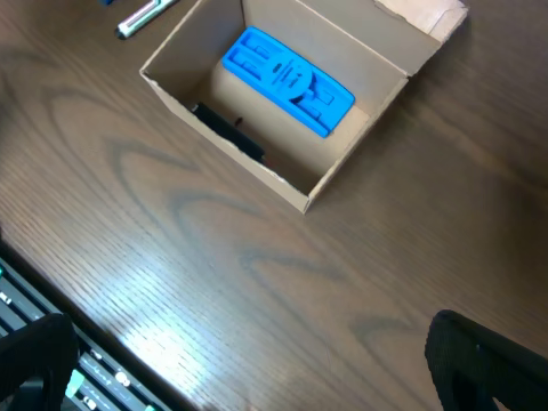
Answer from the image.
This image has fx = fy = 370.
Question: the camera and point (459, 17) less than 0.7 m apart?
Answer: Yes

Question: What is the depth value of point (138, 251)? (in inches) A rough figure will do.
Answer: 16 in

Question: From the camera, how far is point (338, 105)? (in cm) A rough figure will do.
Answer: 40 cm

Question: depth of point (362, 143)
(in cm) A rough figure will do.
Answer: 41 cm

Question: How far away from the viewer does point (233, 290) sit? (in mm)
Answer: 391 mm

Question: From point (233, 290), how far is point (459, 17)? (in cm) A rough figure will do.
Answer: 36 cm

